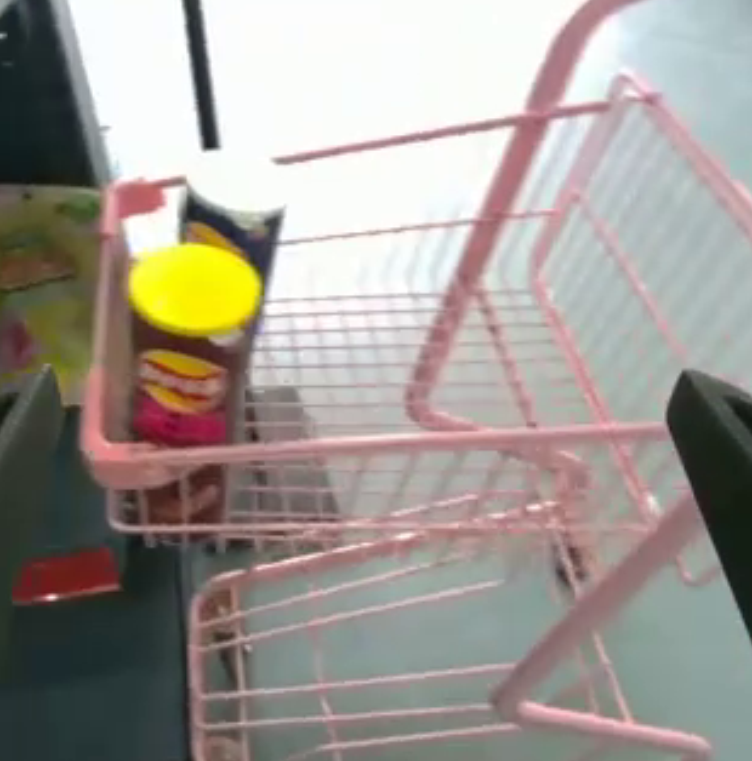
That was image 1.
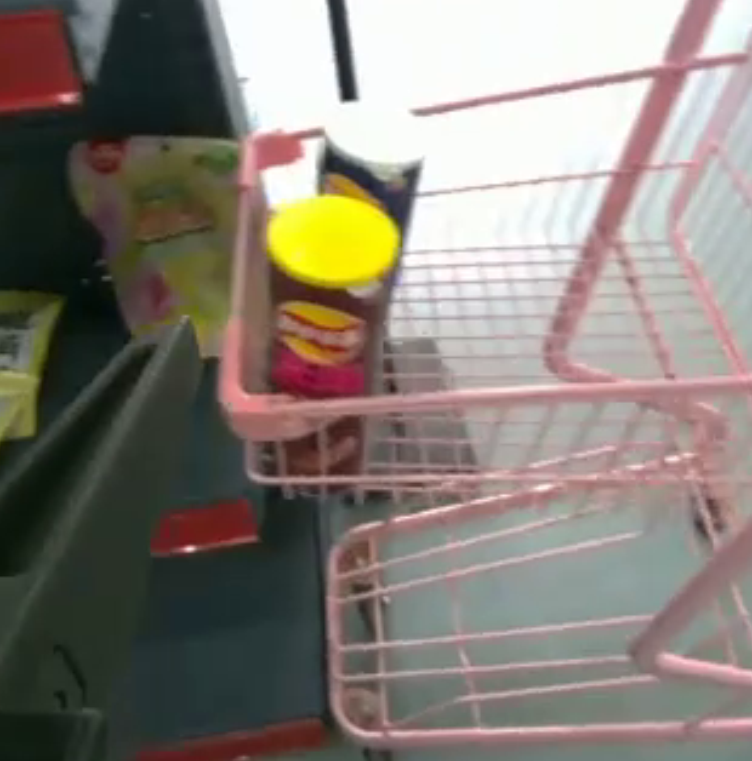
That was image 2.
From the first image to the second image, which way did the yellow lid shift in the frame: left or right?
right
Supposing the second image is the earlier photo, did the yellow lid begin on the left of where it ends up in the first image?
no
